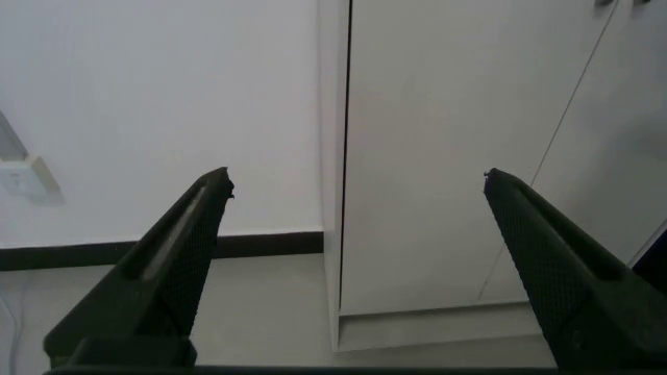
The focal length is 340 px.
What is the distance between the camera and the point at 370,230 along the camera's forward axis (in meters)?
0.404

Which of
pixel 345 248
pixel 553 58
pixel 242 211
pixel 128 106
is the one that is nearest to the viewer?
pixel 553 58

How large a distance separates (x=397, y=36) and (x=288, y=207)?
1.482 ft

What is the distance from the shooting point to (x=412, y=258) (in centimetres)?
44.5

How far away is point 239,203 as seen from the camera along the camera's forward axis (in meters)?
0.650

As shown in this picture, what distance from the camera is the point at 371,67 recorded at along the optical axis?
283mm

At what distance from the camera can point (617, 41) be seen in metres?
0.296

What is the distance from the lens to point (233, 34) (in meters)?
0.487

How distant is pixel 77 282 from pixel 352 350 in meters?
0.559

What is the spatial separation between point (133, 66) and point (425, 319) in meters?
0.653

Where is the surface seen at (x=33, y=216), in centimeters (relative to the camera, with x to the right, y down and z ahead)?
(-55.2, 5.0, 61.9)

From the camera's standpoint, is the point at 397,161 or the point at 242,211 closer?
the point at 397,161

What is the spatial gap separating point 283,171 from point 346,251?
0.250 m

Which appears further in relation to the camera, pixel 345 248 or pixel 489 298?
pixel 489 298

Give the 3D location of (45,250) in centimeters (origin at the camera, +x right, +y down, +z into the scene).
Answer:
(-56.1, 12.0, 65.4)

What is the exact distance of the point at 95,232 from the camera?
25.74 inches

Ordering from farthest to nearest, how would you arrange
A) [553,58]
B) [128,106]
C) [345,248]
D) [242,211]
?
1. [242,211]
2. [128,106]
3. [345,248]
4. [553,58]

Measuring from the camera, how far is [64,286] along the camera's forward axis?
2.178 feet

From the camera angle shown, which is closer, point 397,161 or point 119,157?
point 397,161

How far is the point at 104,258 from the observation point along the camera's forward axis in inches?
26.68

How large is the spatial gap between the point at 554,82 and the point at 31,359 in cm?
86.5

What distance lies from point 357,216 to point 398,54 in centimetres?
17.9

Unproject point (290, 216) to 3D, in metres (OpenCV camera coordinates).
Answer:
(-0.085, 0.053, 0.681)
